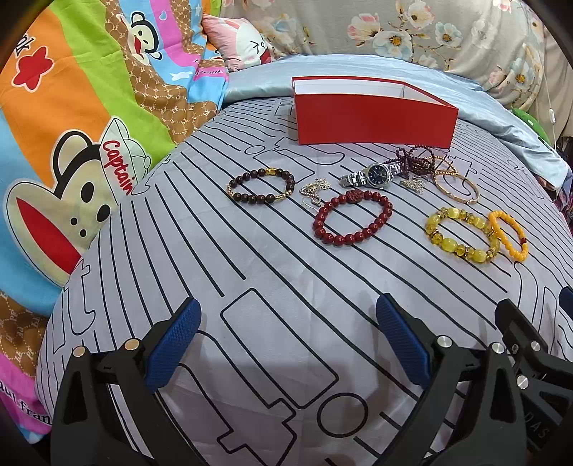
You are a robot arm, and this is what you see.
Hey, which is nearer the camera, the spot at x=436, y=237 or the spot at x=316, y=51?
The spot at x=436, y=237
